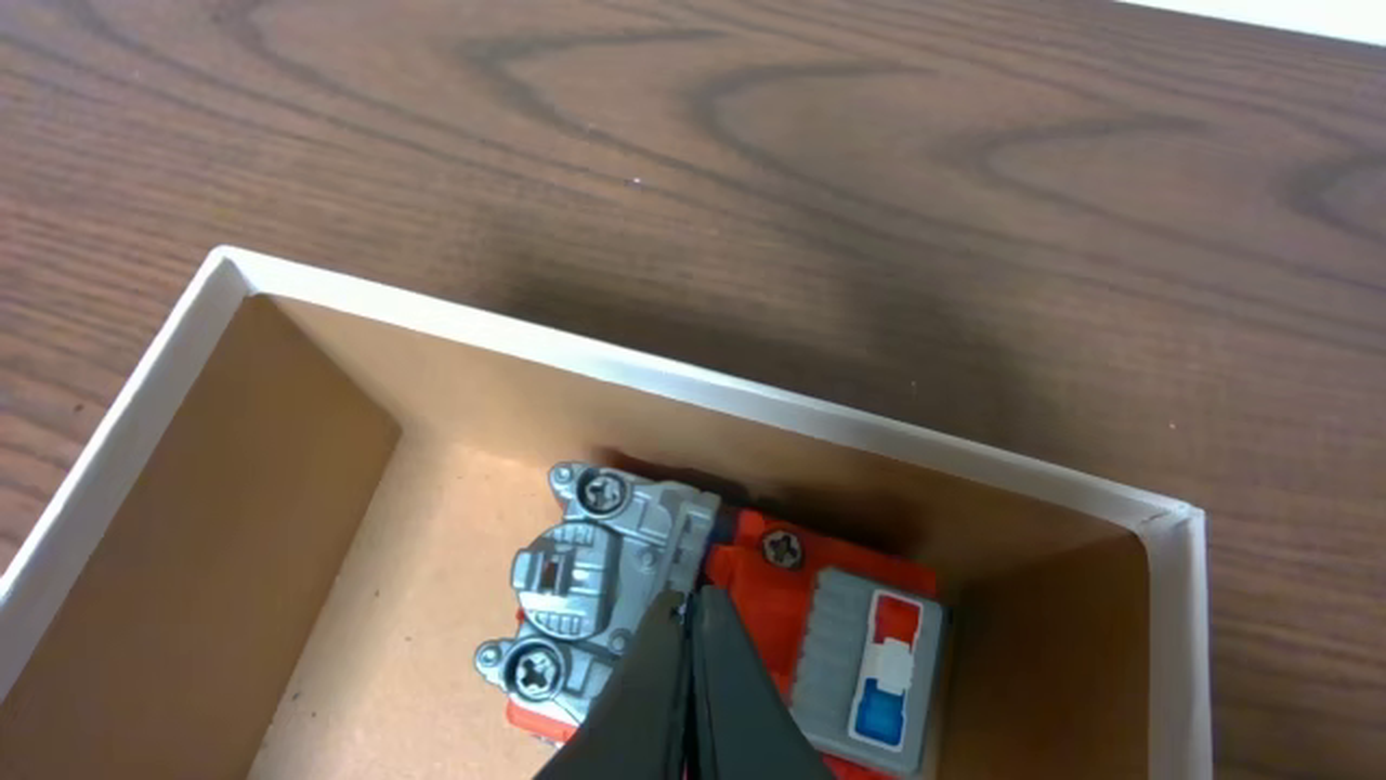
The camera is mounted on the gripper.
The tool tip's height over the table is 11.5 cm.
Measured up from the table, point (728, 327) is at 0.0 cm.
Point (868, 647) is 8.0 cm above the table.
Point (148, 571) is 7.8 cm above the table.
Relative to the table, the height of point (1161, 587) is 9.9 cm.
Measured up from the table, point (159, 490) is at 8.6 cm.
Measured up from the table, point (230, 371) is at 8.6 cm.
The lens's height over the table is 21.6 cm.
